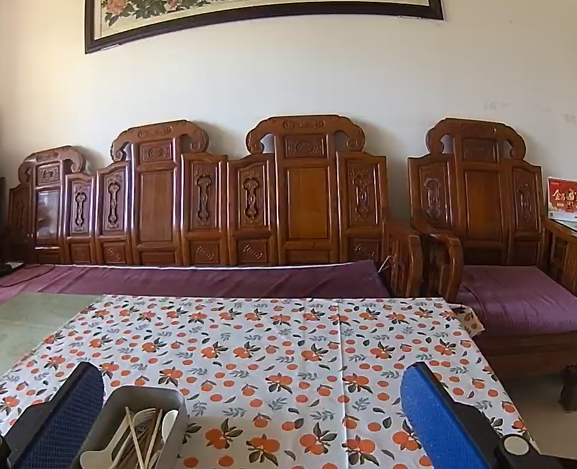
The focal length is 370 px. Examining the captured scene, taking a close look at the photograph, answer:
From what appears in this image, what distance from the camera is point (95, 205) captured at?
171.2 cm

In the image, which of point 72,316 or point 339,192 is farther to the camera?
point 339,192

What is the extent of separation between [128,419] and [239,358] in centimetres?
27.0

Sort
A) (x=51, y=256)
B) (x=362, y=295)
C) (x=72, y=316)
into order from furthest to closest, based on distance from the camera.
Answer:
(x=51, y=256) → (x=362, y=295) → (x=72, y=316)

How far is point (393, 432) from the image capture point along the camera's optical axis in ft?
1.56

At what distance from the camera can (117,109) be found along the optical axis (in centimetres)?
168.4

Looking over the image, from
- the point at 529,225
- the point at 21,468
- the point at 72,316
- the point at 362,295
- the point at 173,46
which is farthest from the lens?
the point at 173,46

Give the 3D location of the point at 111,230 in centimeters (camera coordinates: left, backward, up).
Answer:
(88.2, -169.7, 3.1)

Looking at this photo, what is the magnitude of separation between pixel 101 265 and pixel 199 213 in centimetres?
58.0

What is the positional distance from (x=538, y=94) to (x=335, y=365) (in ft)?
5.63

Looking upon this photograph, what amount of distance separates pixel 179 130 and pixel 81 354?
122.0 cm

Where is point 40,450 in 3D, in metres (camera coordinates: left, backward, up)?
(0.060, -0.063, -0.052)

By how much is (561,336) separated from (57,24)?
2792 mm

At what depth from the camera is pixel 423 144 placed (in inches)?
62.43

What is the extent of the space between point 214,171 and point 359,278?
800mm

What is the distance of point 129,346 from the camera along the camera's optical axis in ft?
2.40

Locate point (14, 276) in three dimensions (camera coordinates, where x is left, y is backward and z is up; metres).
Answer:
(1.417, -1.523, -0.190)

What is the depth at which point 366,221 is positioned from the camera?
1.57m

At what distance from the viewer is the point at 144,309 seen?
36.10 inches

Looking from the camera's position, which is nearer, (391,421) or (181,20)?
(391,421)

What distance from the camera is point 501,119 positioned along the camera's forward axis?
1.51 metres

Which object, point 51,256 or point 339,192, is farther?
point 51,256

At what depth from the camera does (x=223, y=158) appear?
1.64m
